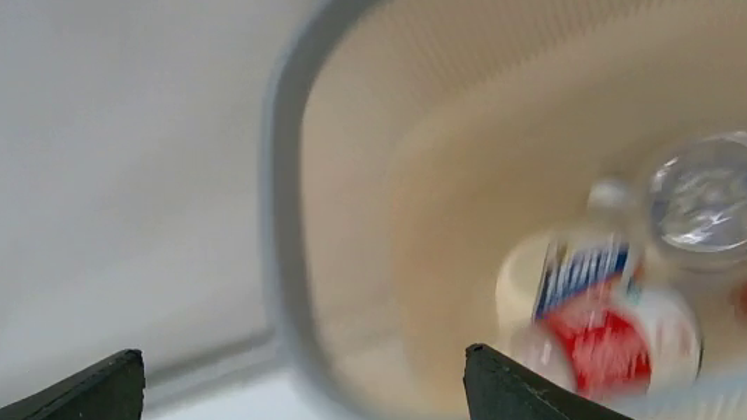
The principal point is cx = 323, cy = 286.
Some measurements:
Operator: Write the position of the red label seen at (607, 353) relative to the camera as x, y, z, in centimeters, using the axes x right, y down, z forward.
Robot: 16.0, 3.7, 30.9
